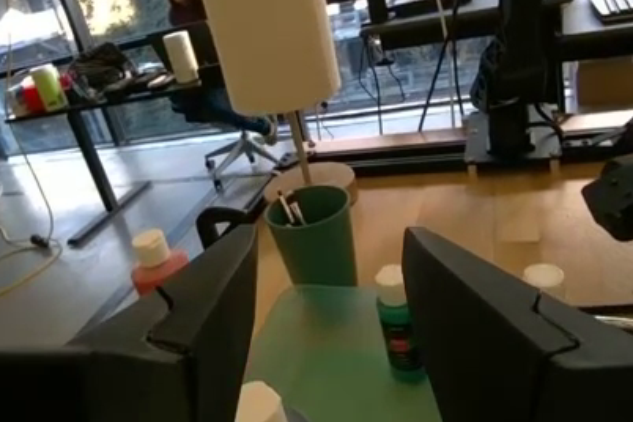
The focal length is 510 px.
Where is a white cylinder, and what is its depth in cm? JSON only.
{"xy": [180, 52], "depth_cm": 225.5}
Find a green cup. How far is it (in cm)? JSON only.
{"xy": [317, 243], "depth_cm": 47.4}
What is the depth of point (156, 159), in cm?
388.8
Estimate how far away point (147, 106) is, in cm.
395.9
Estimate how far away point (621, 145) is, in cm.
66.5
